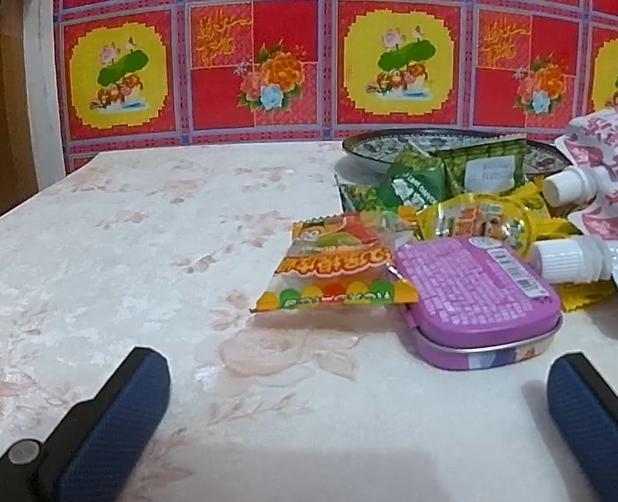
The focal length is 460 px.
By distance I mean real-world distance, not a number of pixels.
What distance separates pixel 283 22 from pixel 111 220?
280 millimetres

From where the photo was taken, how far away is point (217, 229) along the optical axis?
9.06 inches

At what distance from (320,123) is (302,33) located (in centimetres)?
9.5

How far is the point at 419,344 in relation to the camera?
130 millimetres

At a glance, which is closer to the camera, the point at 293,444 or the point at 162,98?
the point at 293,444

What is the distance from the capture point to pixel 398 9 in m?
0.41

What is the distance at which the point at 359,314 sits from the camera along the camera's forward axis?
155 mm

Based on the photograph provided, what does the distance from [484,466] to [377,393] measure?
37 millimetres

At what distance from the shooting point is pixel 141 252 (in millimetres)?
207

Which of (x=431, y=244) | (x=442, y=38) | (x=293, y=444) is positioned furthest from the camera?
(x=442, y=38)

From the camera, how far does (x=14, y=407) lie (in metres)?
0.11

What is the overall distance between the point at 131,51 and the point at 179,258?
0.33 meters

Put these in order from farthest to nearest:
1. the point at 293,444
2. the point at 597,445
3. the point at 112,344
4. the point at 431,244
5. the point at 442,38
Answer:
the point at 442,38
the point at 431,244
the point at 112,344
the point at 293,444
the point at 597,445

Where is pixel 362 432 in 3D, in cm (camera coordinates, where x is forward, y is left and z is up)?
(10.6, -1.2, -4.5)

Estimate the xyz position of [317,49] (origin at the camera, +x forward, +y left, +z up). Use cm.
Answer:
(42.4, -0.6, 20.0)

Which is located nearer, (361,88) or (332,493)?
(332,493)

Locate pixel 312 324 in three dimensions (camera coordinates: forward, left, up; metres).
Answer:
(0.151, -0.001, -0.025)

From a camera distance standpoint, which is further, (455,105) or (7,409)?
(455,105)

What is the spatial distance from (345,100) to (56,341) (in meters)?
0.38

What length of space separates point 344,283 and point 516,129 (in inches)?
16.25

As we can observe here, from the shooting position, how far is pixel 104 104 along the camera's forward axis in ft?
1.44

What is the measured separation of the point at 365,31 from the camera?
0.42 metres

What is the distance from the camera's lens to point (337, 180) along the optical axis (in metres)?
0.31
